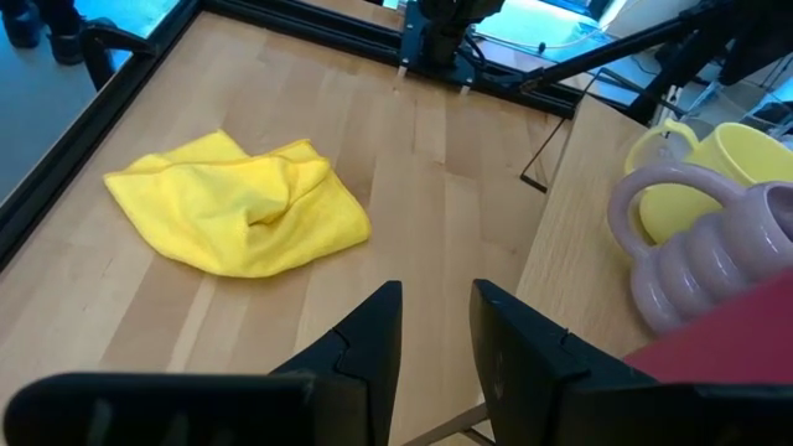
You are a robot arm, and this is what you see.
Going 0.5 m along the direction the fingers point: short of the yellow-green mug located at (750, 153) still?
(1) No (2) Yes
1
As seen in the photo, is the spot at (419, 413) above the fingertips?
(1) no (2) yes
1
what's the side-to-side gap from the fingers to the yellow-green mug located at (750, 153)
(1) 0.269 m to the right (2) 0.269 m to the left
1
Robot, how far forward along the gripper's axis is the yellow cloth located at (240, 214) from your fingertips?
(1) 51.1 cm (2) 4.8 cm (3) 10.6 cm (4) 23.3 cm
4
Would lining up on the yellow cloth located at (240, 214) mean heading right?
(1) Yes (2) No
2
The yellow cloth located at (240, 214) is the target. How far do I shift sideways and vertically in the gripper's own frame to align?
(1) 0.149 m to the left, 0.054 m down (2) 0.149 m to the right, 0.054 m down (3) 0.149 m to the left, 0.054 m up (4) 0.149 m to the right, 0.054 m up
1
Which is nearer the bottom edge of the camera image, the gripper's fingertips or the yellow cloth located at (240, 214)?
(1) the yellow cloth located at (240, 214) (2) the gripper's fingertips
2
